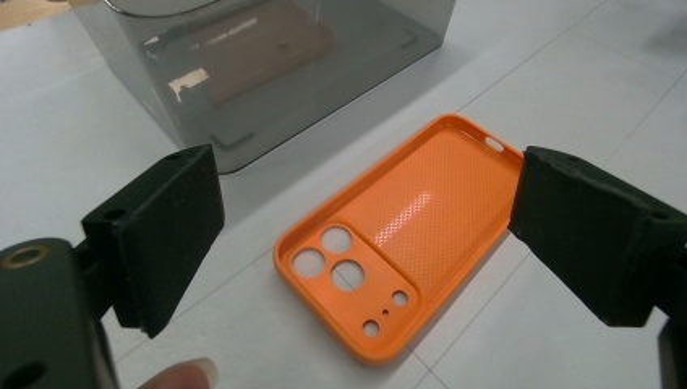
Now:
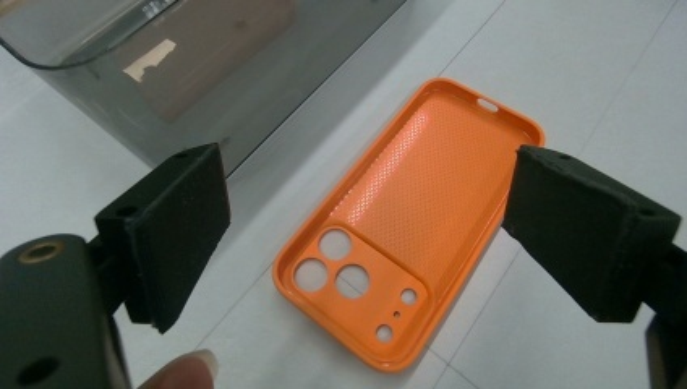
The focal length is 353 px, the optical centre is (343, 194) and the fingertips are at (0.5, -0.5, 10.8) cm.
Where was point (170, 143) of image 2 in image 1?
[209, 126]
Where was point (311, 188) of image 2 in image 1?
[322, 189]
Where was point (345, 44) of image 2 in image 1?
[373, 75]
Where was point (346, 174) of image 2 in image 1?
[355, 181]
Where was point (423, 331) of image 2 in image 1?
[409, 332]
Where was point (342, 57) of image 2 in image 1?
[368, 86]
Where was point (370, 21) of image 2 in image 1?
[398, 61]
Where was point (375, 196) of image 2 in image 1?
[380, 204]
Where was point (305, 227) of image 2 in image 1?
[308, 221]
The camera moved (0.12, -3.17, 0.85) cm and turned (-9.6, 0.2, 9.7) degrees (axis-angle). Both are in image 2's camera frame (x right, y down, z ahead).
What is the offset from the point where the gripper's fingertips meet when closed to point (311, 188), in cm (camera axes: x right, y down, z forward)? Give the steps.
Match in image 1: (322, 189)
Lens distortion: small
Corrected for the turn = (322, 189) rotated by (9.6, -0.2, -9.7) degrees = (315, 133)
Shift in y = 133 - 188 = -55 px
Pixels from centre = 133 - 194 = -61 px
Depth = (focal length * move down - pixels from centre * move ahead) / shift = (353 * (-3.17) - (-61) * 0.85) / (-55) = (-1119.01 - (-51.85)) / (-55) = -1067.16 / (-55) = 19.4 cm
Right of the camera = (x - centre x) * depth / focal length = (311 - 343) * 19.4 / 353 = -1.8 cm
Down from the camera = (y - centre y) * depth / focal length = (188 - 194) * 19.4 / 353 = -0.3 cm
From the fingertips = (right, down, depth) - fingertips = (-1.8, -0.3, 19.4) - (0.5, -0.5, 10.8) = (-2.3, 0.2, 8.6) cm
Between the fingers? no
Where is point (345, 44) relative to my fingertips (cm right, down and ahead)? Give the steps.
Match in image 1: (373, 75)
Lens distortion: small
Corrected for the turn = (373, 75) rotated by (9.6, -0.2, -9.7) degrees = (347, 1)
Shift in y = 1 - 44 = -43 px
Pixels from centre = 1 - 194 = -193 px
Depth = (focal length * move down - pixels from centre * move ahead) / shift = (353 * (-3.17) - (-193) * 0.85) / (-43) = (-1119.01 - (-164.05)) / (-43) = -954.96 / (-43) = 22.2 cm
Right of the camera = (x - centre x) * depth / focal length = (345 - 343) * 22.2 / 353 = 0.1 cm
Down from the camera = (y - centre y) * depth / focal length = (44 - 194) * 22.2 / 353 = -9.4 cm
From the fingertips = (right, down, depth) - fingertips = (0.1, -9.4, 22.2) - (0.5, -0.5, 10.8) = (-0.4, -8.9, 11.4) cm
Between the fingers? no
